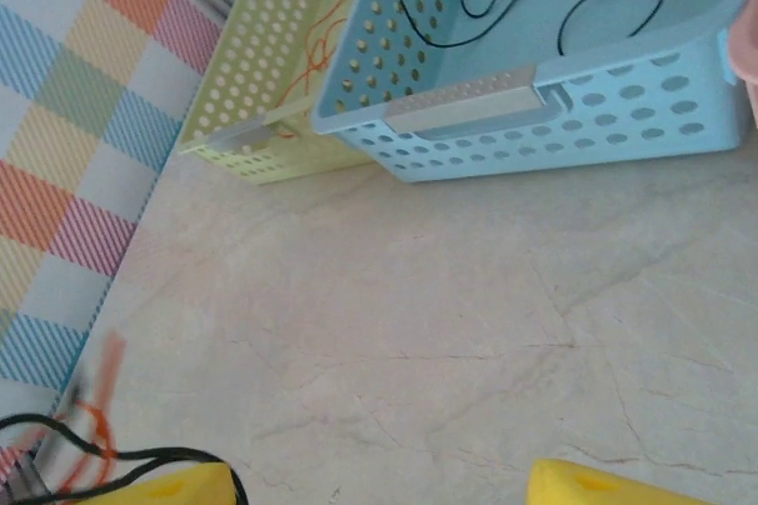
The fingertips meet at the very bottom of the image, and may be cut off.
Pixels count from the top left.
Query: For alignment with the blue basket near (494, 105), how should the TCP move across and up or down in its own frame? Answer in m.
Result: Right 0.050m, up 0.056m.
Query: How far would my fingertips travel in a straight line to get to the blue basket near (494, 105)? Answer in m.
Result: Roughly 0.169m.
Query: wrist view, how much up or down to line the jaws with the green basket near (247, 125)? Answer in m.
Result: Up 0.031m.
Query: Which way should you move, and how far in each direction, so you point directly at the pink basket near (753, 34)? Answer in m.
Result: Right 0.109m, up 0.080m.
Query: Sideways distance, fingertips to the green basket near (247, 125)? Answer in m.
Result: Left 0.091m.
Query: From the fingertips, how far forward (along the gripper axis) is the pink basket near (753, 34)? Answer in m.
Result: Roughly 0.095m.
